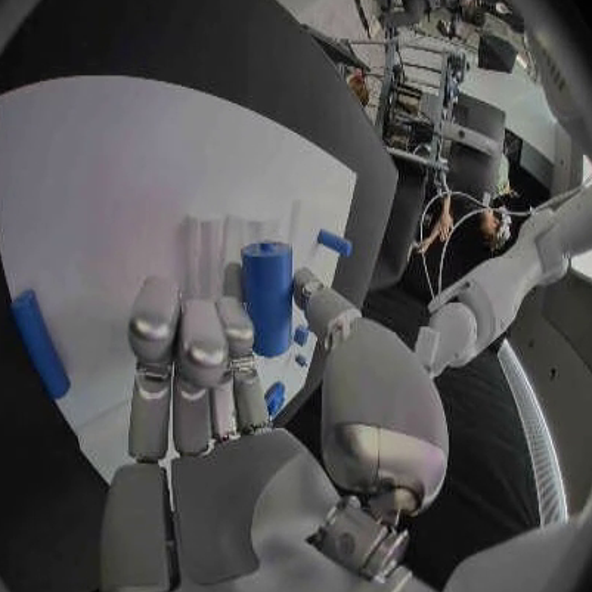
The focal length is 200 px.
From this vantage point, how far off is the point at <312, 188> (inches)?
approximately 9 inches

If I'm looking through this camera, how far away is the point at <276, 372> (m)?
approximately 0.31 metres

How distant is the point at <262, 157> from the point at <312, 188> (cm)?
approximately 9 centimetres

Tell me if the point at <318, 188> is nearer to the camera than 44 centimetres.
yes

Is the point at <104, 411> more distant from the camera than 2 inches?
yes

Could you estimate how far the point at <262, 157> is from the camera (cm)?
approximately 15 centimetres

